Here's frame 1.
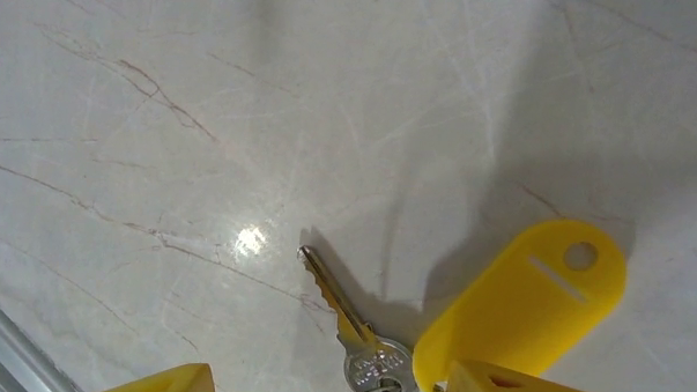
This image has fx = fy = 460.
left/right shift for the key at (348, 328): right: 0.5 cm
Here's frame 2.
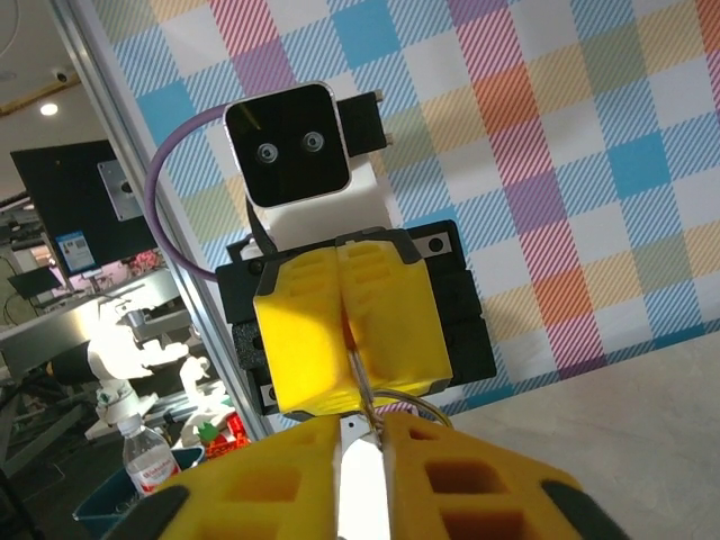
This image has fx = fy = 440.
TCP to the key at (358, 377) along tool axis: 1.1 cm
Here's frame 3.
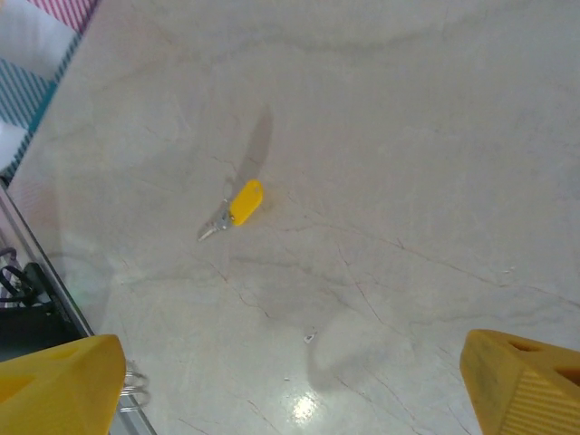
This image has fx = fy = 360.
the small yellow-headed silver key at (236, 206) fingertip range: 21.5 cm
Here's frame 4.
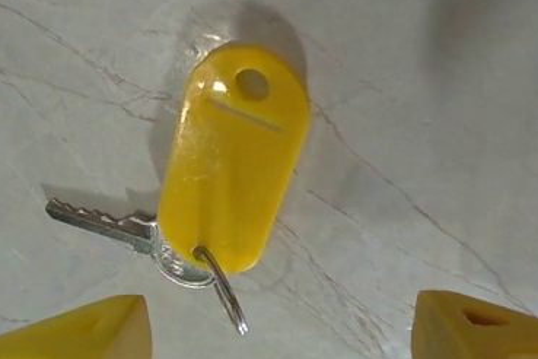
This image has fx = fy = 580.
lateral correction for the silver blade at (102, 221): left
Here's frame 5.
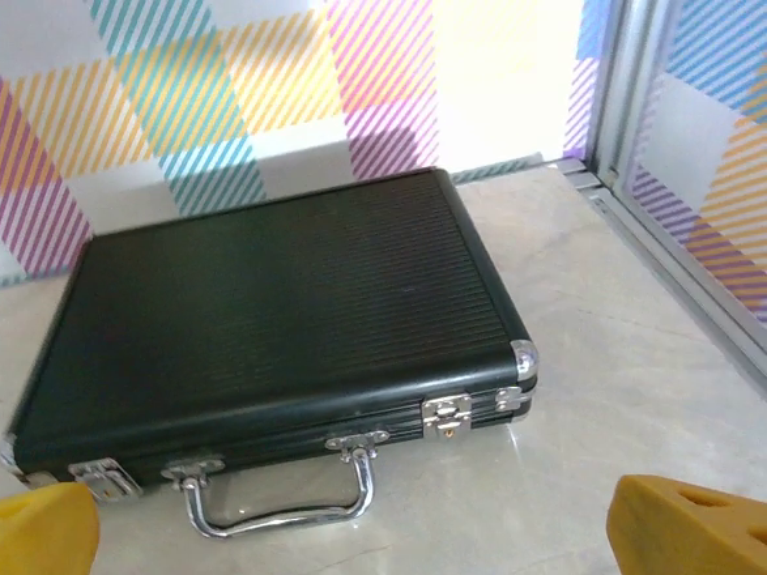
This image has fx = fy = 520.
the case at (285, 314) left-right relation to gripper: left
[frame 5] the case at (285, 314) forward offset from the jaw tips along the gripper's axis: 21.0 cm
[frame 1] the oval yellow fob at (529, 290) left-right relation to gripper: right
